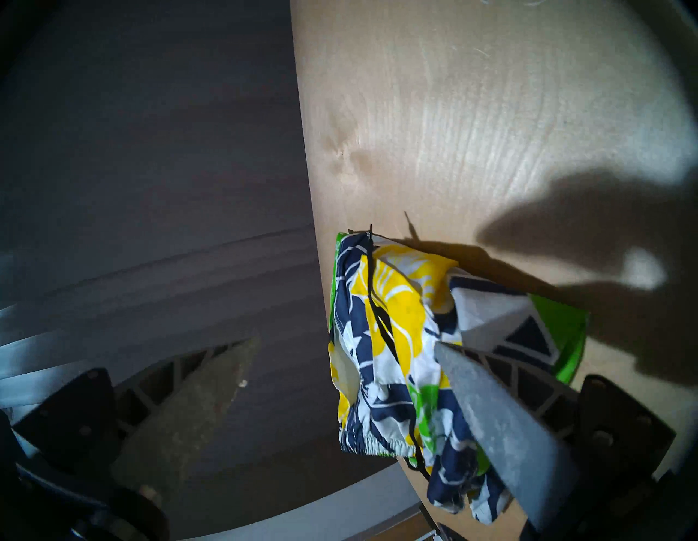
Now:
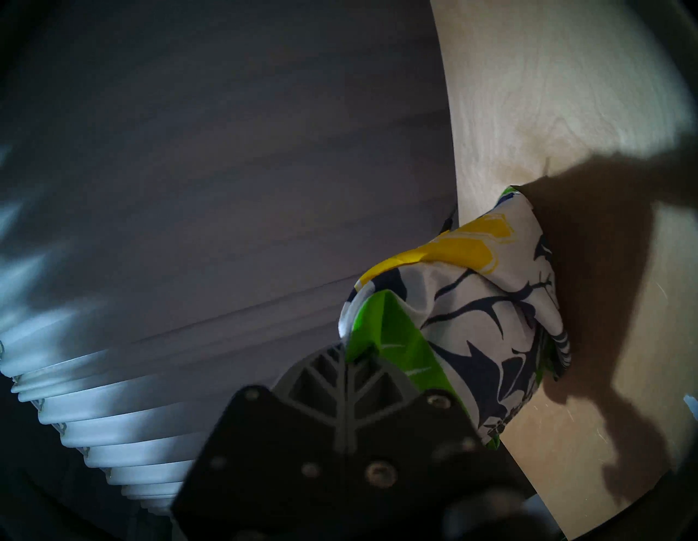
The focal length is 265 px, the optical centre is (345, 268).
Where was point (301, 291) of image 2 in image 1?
[200, 250]
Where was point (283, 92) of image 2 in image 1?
[192, 55]
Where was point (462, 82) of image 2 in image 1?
[302, 65]
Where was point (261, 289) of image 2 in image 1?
[158, 245]
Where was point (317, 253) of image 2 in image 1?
[216, 213]
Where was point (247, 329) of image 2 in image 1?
[145, 286]
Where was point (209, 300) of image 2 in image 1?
[108, 254]
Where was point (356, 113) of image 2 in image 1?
[261, 81]
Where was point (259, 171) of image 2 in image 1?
[161, 128]
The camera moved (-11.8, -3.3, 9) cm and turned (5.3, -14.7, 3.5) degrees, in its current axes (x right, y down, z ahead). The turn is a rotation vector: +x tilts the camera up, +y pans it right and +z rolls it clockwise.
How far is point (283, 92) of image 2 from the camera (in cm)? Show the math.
Match in image 1: (192, 55)
Lens distortion: too large to triangulate
Depth by eye ≈ 68.4 cm
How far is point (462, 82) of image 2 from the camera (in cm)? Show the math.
Match in image 1: (302, 65)
Lens distortion: too large to triangulate
Depth by eye ≈ 27.3 cm
